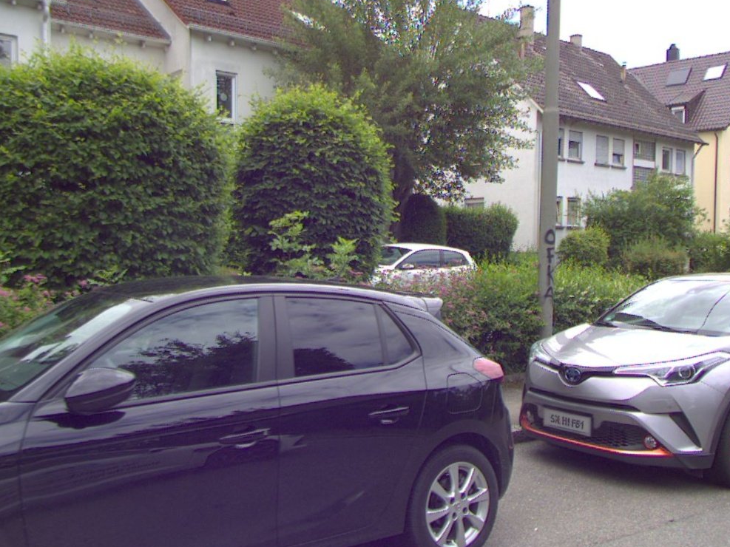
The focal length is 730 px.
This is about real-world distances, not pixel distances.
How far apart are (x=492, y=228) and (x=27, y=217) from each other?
19.2 meters

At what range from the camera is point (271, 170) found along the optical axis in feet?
30.4

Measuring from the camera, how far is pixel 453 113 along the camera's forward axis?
69.7 feet

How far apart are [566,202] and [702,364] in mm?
28446

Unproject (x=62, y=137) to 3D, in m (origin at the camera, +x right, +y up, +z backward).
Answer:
(-2.82, 1.21, -6.62)

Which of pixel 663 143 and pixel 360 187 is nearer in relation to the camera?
pixel 360 187

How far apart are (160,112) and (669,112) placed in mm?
38025

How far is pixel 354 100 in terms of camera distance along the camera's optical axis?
1023 centimetres

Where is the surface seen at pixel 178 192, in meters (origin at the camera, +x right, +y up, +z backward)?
(-1.88, 0.78, -7.23)

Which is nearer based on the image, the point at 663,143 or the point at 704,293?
the point at 704,293

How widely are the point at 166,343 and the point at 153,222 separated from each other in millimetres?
3058

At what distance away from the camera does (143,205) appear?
23.1 ft

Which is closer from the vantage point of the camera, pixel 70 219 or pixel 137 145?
pixel 70 219

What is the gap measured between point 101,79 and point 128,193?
110 centimetres

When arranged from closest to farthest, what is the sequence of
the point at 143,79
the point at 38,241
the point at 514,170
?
the point at 38,241
the point at 143,79
the point at 514,170

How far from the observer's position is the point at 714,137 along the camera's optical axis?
44.4 metres

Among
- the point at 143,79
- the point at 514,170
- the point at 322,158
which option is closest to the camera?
the point at 143,79

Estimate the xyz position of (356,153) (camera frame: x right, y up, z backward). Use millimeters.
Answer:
(-128, 1533, -9658)

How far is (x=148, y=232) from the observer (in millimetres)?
7140

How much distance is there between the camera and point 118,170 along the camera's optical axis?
6.89 meters

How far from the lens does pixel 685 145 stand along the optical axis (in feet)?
130

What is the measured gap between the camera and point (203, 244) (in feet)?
25.7

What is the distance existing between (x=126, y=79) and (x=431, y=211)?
17.0m
